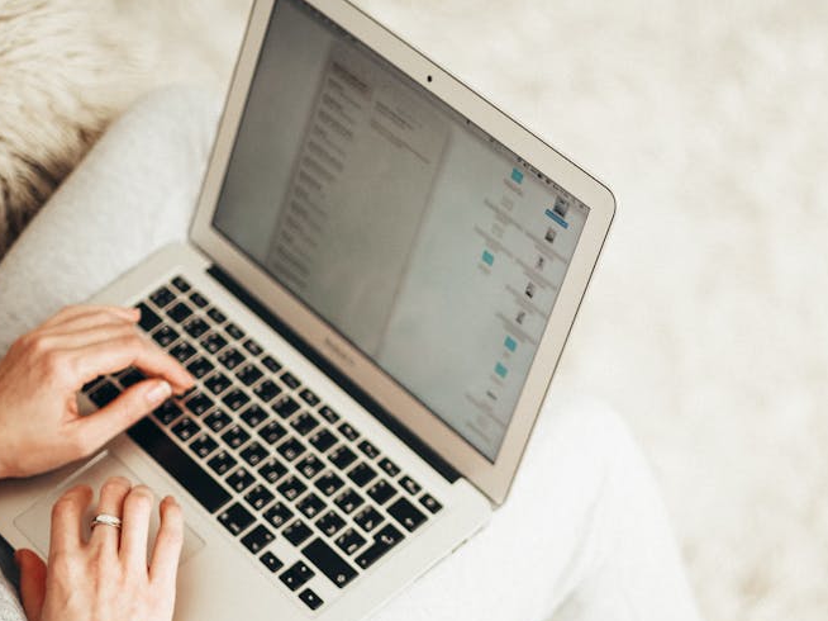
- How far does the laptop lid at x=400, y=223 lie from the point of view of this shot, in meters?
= 0.82
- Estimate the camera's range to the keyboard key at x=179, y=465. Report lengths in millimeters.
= 844
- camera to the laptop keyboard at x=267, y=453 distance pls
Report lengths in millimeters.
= 850
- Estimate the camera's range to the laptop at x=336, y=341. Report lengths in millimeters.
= 875
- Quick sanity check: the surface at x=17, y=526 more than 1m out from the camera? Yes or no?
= no
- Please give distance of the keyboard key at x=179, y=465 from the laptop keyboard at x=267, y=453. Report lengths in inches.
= 2
